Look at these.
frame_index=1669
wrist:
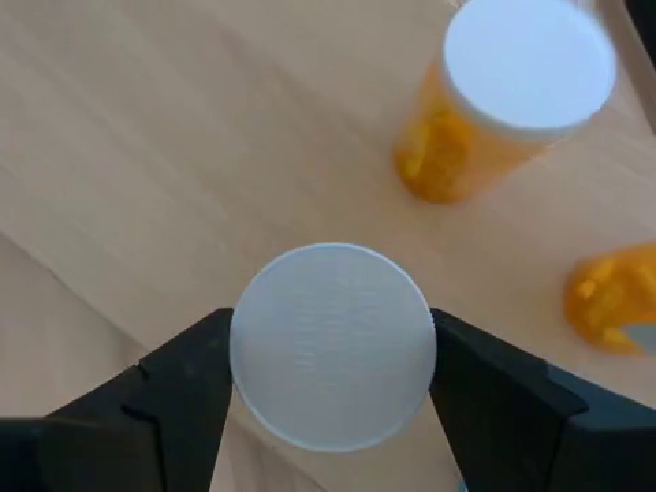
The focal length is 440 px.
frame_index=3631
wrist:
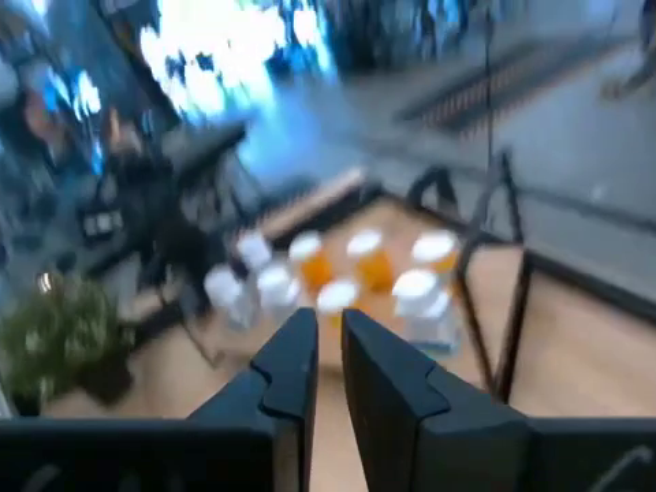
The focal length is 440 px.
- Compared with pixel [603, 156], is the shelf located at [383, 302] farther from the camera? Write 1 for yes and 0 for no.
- 0
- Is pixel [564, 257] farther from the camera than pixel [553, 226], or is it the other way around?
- pixel [553, 226]
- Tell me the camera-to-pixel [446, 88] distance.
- about 357.3 cm
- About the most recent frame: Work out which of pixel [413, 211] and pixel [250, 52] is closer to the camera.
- pixel [413, 211]
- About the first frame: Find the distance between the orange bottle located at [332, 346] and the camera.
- about 9.4 cm
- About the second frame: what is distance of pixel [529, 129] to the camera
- about 267.9 cm
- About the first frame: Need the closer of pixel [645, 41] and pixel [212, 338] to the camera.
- pixel [212, 338]
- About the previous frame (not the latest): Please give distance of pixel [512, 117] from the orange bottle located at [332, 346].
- about 7.4 cm
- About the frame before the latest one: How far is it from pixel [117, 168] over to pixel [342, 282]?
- about 12.3 cm
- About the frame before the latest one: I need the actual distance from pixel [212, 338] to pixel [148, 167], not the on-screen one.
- about 11.4 cm
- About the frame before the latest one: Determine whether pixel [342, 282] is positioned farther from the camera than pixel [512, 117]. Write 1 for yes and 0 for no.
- 0
